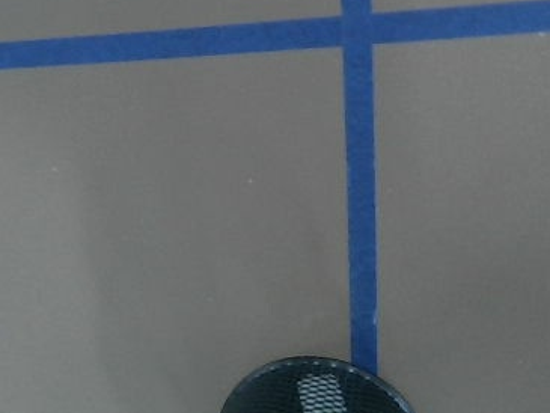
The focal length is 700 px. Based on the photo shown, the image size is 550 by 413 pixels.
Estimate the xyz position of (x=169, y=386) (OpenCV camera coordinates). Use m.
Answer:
(-0.043, 0.074, 0.282)

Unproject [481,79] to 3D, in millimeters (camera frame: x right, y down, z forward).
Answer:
(68, -42, 238)

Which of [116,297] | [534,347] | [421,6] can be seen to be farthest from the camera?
[116,297]

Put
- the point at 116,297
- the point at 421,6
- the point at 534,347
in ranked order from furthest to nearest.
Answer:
the point at 116,297
the point at 534,347
the point at 421,6

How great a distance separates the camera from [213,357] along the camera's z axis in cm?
27.6

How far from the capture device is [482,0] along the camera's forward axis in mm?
232

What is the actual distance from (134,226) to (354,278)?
8.6 cm

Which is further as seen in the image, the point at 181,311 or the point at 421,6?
the point at 181,311

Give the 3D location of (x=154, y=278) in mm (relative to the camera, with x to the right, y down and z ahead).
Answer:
(-48, 28, 272)

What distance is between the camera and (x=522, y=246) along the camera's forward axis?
0.816 ft

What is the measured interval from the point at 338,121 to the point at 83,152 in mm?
98

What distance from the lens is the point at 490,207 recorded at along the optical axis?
0.811ft

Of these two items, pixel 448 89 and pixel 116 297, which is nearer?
pixel 448 89

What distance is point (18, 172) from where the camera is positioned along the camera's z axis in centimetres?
27.0

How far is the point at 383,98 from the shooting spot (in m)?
0.244

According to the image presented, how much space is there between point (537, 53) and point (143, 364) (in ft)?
0.609

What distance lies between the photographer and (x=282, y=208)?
0.258 m

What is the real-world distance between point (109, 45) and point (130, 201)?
0.193ft

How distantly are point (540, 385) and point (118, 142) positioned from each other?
0.587ft

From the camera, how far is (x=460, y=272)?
0.833 ft

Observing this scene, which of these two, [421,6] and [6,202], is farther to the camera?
[6,202]

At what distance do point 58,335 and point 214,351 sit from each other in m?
0.068

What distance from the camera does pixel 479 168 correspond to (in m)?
0.245
